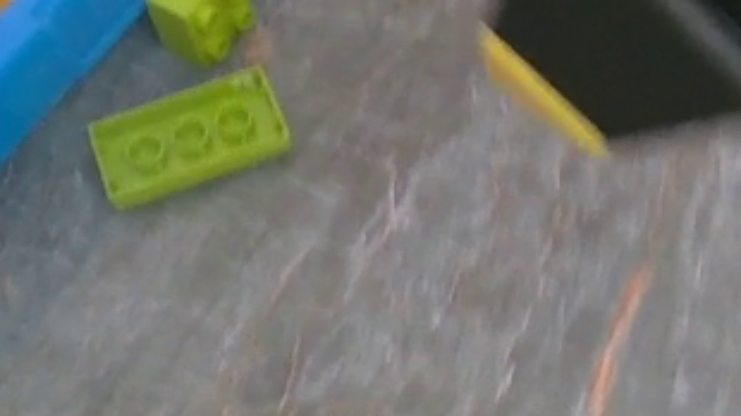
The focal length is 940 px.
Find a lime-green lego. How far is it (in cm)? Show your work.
Pixel: (216, 130)
Edges: (100, 169), (279, 107)
Span in the image = √((279 − 100)² + (169 − 107)²) = 189 px
Physical span ≈ 6.5 cm
Distance = focal length × physical span / span in the image = 940 × 6.5 / 189 = 32.3 cm
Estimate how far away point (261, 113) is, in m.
0.339
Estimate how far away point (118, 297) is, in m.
0.313
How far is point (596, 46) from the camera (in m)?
0.174
